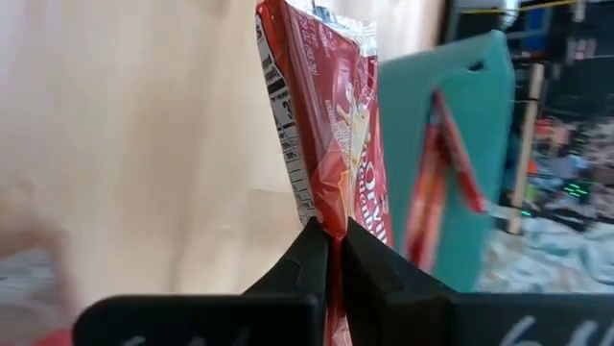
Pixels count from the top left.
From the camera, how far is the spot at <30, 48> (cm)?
Roughly 13.0 centimeters.

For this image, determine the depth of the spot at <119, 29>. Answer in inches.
Estimated at 6.1 inches.

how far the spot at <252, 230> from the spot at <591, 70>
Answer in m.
3.195 meters or so.

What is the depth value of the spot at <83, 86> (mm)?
That's 146 millimeters.

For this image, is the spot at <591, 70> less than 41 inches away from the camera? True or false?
False

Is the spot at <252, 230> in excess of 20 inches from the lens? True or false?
False

